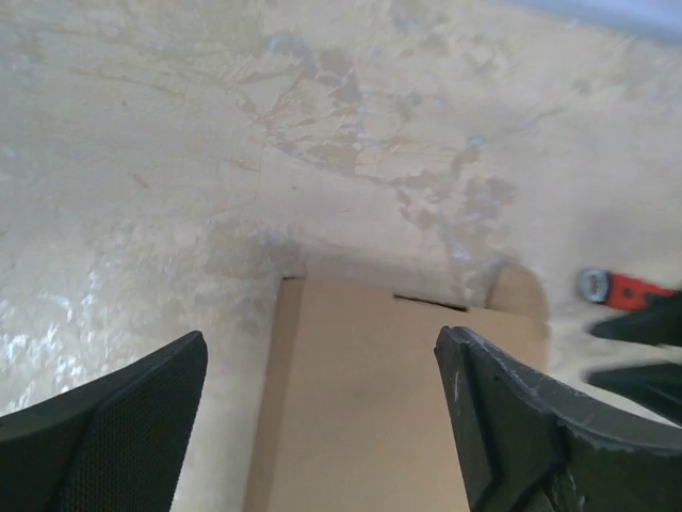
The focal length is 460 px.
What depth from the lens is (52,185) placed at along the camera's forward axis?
28.5 cm

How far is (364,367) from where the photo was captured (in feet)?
0.932

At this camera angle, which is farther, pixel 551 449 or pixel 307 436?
pixel 307 436

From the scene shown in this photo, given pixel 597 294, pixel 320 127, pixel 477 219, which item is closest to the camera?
pixel 320 127

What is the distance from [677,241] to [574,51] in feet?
0.795

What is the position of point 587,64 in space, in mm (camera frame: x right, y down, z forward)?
(260, -202, 472)

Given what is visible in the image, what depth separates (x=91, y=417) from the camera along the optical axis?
8.5cm

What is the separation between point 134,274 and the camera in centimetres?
29.7

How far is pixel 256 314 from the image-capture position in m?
0.324

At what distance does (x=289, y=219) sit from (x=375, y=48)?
16.3 centimetres

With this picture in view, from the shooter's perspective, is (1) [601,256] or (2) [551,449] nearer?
(2) [551,449]

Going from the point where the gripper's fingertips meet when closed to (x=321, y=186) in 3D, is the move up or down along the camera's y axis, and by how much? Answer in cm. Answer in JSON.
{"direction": "up", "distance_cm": 7.9}

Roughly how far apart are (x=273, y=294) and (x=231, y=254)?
0.041m

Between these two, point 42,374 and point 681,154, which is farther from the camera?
point 681,154

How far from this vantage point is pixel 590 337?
44.2 centimetres

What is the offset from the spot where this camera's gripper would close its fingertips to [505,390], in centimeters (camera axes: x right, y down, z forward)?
(4.2, 0.6, -4.4)

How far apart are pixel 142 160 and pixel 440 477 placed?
28.6 centimetres

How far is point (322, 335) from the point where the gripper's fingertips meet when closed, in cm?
13.0

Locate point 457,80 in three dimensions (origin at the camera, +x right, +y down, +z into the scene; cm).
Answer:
(10.4, -15.7, 40.6)

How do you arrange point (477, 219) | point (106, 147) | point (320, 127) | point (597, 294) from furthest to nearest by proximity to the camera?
point (597, 294) → point (477, 219) → point (320, 127) → point (106, 147)

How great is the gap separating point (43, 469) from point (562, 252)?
0.450m

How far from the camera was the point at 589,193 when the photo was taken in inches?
17.98

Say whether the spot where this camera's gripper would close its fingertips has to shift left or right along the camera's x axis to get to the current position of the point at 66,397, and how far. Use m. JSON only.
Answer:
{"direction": "left", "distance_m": 0.053}

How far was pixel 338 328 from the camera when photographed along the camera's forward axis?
0.280 metres

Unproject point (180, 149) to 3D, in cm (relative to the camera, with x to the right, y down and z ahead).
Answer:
(-10.9, -7.2, 31.4)

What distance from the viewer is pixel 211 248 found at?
1.038 ft

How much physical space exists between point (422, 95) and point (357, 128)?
0.072 meters
